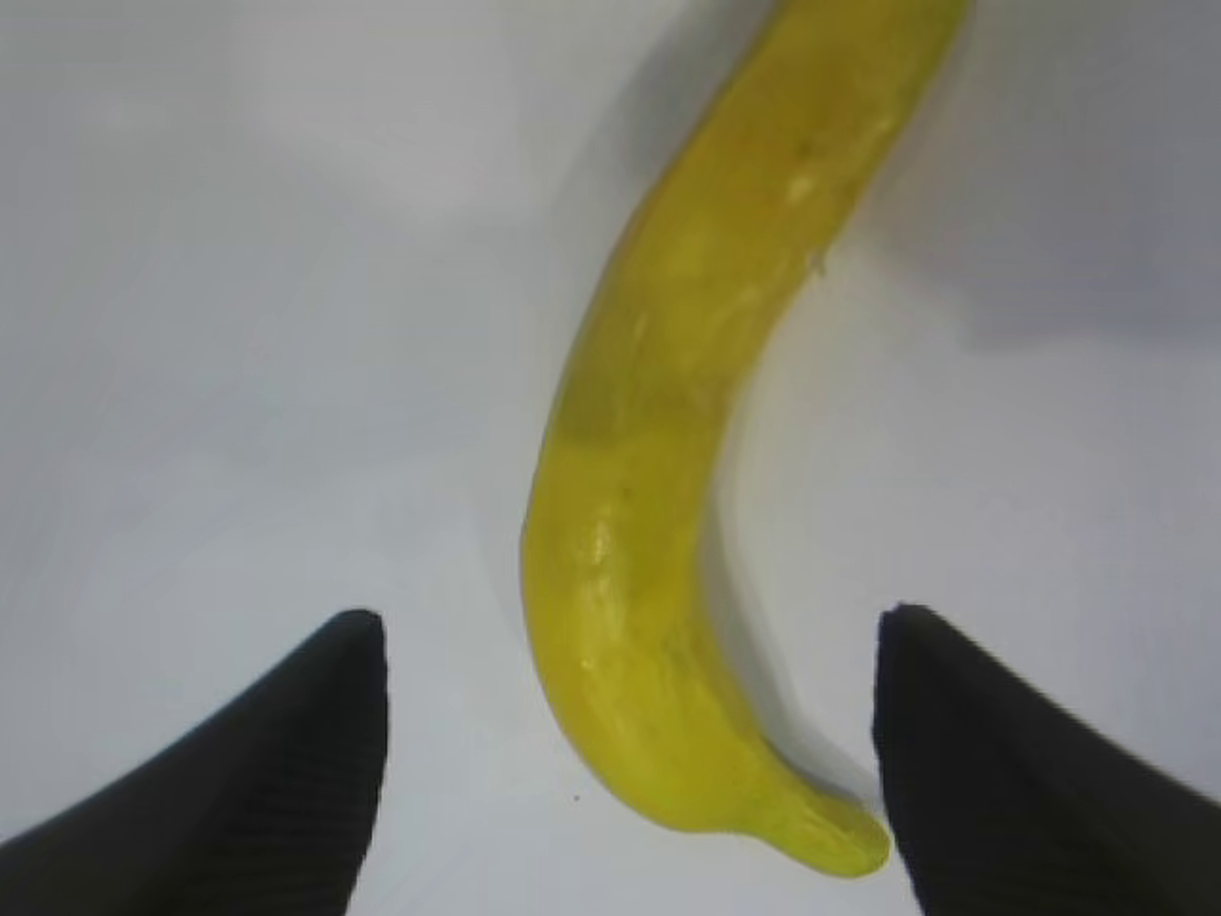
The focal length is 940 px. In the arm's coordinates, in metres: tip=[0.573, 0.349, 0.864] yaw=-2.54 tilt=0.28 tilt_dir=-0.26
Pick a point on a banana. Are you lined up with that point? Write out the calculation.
Banana: pixel (745, 214)
Where the gripper would land: (681, 547)
Error right in the image ≈ 0.010 m
Error up in the image ≈ 0.061 m
Image right, in the arm's axes = (cos(yaw), sin(yaw)) = (cos(-2.54), sin(-2.54)) = (-0.824, -0.566)
Image up, in the arm's axes = (-sin(yaw), cos(yaw)) = (0.566, -0.824)
Move = error right · image right + error up · image up = 0.010 · (-0.824, -0.566) + 0.061 · (0.566, -0.824) = (0.026, -0.056) m
New position = tip + move = (0.573, 0.349) + (0.026, -0.056) = (0.599, 0.293) m
Distance to move = √(0.026² + (-0.056)²) = 0.062 m
Lined up (within 0.02 m)? 0.062 ≥ 0.02, so no
